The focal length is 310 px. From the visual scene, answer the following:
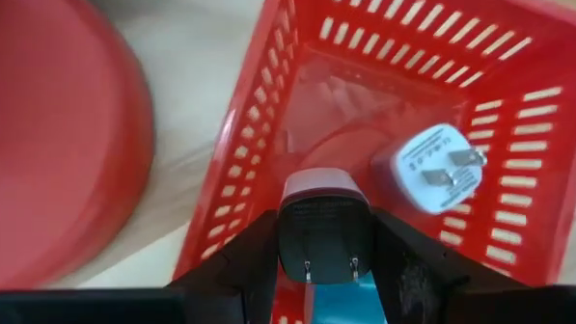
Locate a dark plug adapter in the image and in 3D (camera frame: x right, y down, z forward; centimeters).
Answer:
(323, 226), at (1.1, 1.9, 9.4)

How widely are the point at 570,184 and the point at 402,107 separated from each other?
74 millimetres

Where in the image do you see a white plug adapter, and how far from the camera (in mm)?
(429, 168), 115 mm

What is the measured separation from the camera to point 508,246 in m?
0.110

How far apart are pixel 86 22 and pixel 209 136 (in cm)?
6.6

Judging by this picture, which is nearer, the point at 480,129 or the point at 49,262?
the point at 49,262

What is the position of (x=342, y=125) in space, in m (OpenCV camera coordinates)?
(0.027, -0.017, 0.151)

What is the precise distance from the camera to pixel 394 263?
7.9 centimetres

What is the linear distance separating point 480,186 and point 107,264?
0.558 ft

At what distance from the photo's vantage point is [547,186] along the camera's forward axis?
103 mm

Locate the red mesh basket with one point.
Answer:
(276, 125)

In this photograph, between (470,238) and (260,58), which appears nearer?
(260,58)

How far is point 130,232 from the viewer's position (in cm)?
14.5

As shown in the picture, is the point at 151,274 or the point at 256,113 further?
the point at 151,274

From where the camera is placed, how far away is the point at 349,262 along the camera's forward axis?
0.094 meters

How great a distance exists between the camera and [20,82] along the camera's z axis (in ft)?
0.396

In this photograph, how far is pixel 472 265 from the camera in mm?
65

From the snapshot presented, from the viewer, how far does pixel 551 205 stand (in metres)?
0.100

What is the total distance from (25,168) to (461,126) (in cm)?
18.9

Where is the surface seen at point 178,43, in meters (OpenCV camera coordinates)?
(-0.052, -0.056, 0.150)
